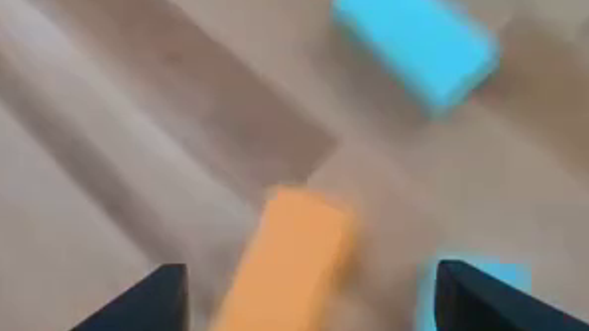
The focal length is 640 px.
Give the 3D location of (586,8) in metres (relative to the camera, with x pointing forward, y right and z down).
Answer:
(0.249, 0.109, -0.059)

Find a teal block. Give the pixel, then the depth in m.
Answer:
(413, 28), 0.246 m

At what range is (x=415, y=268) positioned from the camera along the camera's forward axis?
0.782ft

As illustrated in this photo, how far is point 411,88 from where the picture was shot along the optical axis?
25.5 cm

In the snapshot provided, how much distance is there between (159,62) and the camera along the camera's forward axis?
11.24 inches

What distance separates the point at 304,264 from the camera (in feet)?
0.714

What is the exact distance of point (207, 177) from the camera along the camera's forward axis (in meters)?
0.266

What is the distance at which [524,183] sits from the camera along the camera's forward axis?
0.238m

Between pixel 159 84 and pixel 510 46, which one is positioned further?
pixel 159 84

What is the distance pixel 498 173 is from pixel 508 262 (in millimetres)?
33

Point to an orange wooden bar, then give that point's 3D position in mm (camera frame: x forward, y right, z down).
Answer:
(282,282), at (218, -4, 40)

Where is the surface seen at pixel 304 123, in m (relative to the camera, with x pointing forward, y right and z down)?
(0.262, 0.004, -0.017)

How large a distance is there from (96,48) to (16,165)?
6.5cm

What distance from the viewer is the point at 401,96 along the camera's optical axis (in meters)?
0.256

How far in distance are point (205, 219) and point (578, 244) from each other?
0.455ft

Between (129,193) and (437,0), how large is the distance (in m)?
0.146

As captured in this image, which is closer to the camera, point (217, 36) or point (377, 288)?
point (377, 288)

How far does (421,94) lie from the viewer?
24.5 cm

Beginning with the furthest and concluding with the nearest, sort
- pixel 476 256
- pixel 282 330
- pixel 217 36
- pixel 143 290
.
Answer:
pixel 217 36
pixel 476 256
pixel 282 330
pixel 143 290
